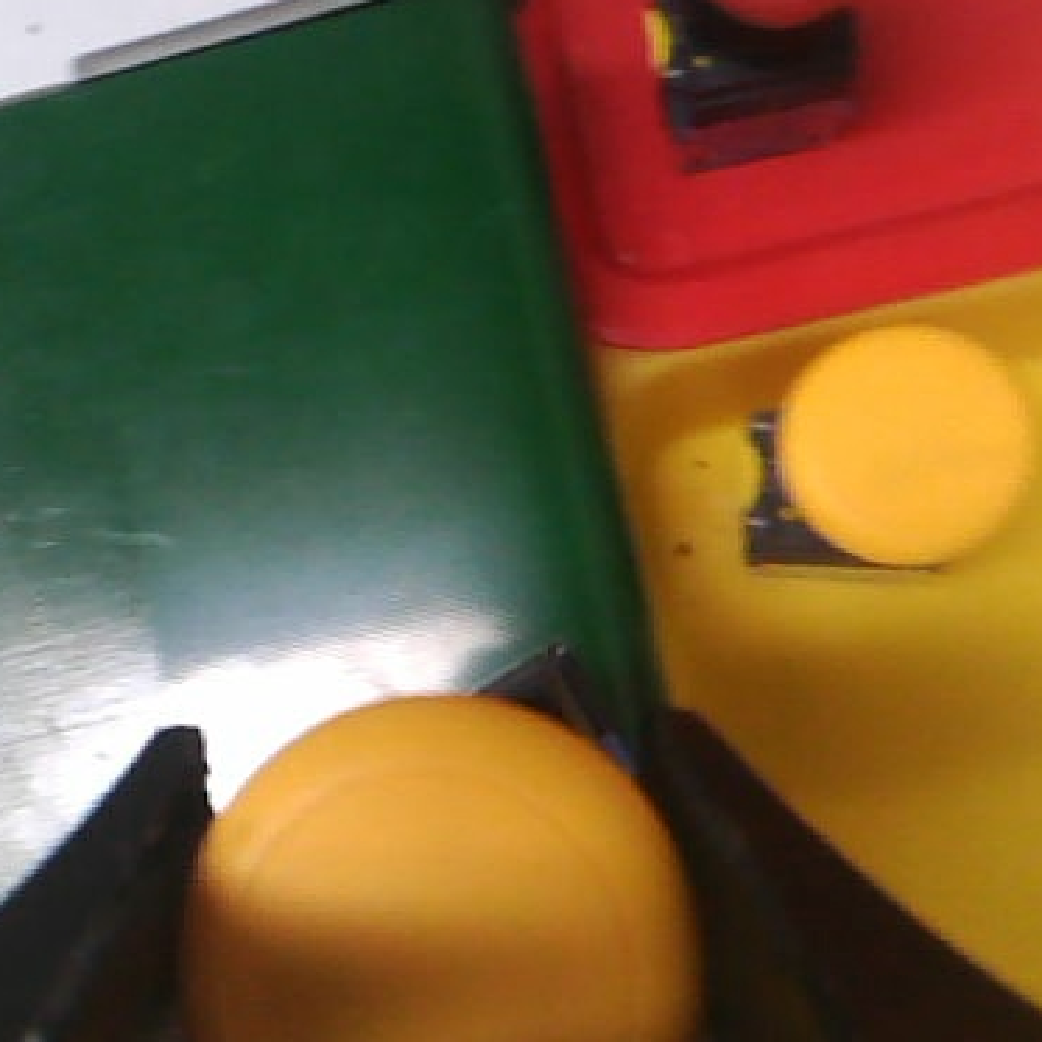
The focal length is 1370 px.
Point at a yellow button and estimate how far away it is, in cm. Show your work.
Location: (909, 442)
Edges: (778, 445), (1032, 445)
Apparent size = 1032 - 778 = 254 px
Real size ≈ 3.7 cm
Depth = focal length × real size / apparent size = 1370 × 3.7 / 254 = 20.0 cm
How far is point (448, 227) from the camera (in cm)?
23.5
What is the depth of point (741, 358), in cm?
26.7
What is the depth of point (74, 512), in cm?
23.4
